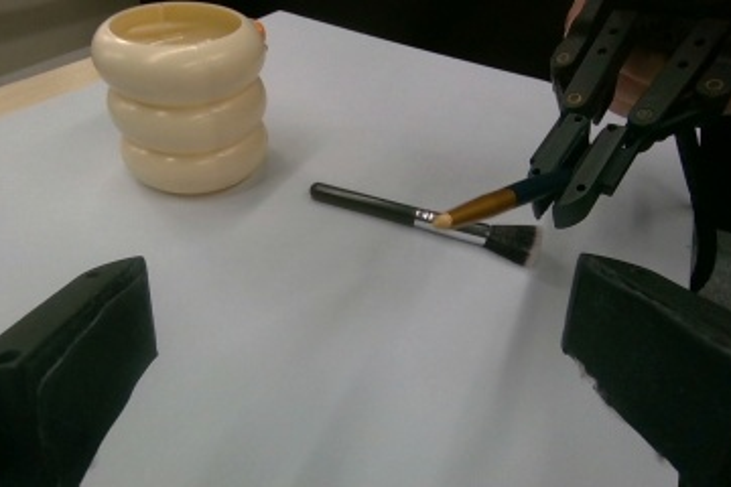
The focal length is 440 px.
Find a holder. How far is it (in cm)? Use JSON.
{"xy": [181, 96], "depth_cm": 25.0}
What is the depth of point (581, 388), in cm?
21.2
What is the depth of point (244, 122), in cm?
28.4
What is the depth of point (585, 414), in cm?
20.2
